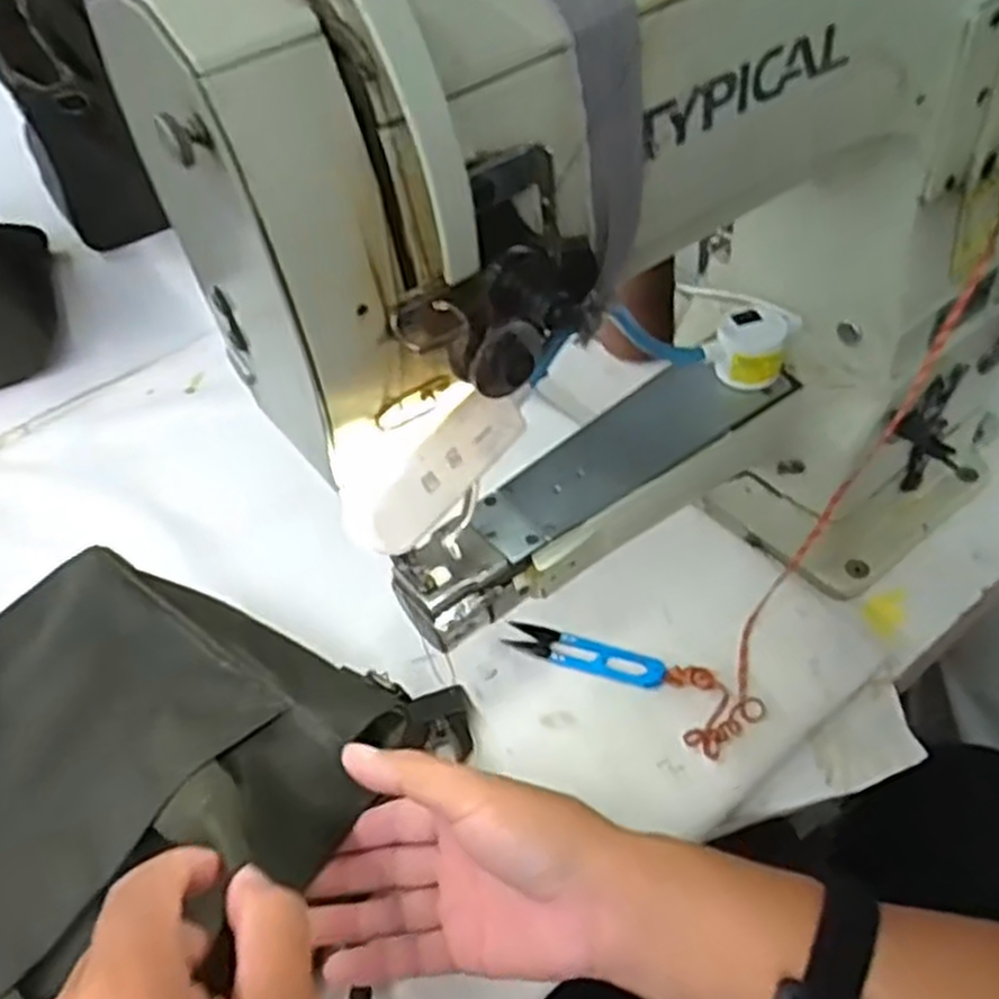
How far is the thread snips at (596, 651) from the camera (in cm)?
53.7
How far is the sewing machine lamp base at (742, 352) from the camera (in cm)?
48.0
